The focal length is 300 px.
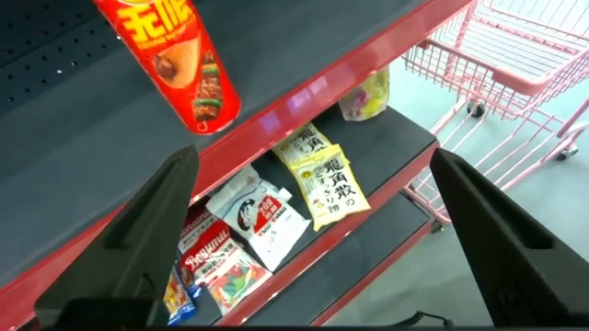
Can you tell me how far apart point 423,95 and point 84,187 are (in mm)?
1447

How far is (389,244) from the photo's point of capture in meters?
1.02

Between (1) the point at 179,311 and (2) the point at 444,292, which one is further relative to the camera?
(2) the point at 444,292

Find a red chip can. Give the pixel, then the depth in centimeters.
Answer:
(180, 68), 25.6 centimeters

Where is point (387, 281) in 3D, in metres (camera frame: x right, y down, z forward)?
(0.325, 0.383, 1.053)

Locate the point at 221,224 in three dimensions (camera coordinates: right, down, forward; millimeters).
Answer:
(-165, 121, 690)

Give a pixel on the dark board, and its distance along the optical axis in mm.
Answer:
[83, 157], 356 mm

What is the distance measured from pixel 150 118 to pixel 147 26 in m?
0.16

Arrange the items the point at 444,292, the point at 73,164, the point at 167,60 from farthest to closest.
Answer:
the point at 444,292 > the point at 73,164 > the point at 167,60

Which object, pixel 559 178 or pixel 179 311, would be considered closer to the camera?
pixel 179 311

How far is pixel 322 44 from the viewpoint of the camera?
363 mm

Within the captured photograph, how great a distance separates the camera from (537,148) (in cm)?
116.5

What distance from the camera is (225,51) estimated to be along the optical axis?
0.40 meters

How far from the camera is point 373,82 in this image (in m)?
0.77

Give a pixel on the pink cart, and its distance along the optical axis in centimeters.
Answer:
(502, 75), 55.7 centimeters

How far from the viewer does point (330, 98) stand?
36.1 cm

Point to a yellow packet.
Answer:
(334, 188)

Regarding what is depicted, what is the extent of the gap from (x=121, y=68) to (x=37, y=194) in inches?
8.35

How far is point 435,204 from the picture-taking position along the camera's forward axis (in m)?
1.11

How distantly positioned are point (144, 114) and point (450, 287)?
1.05 meters

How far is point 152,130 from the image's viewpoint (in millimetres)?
352
